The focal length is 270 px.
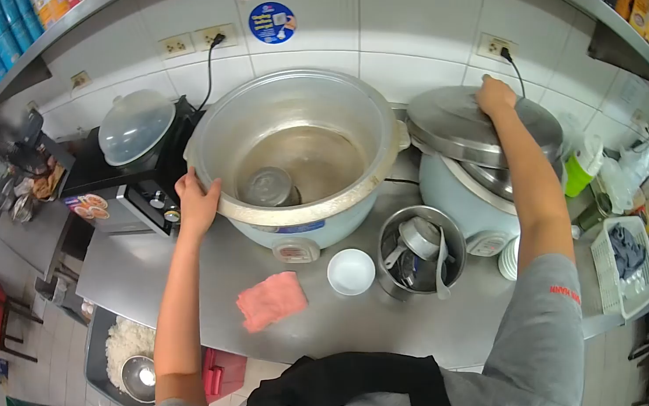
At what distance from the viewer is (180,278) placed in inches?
13.33

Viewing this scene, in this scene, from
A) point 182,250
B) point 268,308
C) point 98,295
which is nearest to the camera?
point 182,250

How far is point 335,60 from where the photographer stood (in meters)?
0.645

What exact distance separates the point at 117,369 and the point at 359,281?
0.909 m

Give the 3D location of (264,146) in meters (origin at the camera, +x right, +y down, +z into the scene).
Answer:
(-0.164, -0.157, 0.722)

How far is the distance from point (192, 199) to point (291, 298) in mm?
318

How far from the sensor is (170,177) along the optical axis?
1.852ft

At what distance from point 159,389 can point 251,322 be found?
31.6cm

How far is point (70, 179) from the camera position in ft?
3.420

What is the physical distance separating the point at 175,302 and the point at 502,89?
2.176 feet

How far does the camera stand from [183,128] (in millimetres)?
616

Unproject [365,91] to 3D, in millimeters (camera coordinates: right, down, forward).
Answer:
(96, -254, 576)

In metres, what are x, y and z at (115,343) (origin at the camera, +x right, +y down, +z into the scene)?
(-0.741, 0.502, 0.642)

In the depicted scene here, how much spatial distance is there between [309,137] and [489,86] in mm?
486

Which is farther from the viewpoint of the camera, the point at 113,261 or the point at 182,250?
the point at 113,261

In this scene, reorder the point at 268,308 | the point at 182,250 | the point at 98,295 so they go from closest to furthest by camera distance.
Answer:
the point at 182,250 < the point at 268,308 < the point at 98,295

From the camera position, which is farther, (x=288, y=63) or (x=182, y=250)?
(x=288, y=63)

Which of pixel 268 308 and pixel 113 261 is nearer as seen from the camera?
pixel 268 308

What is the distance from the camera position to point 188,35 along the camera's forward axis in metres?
0.566

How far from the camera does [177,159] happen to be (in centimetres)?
57.6

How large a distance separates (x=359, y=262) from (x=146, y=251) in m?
0.648

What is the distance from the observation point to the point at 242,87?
1.977ft

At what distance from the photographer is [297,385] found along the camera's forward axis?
243mm
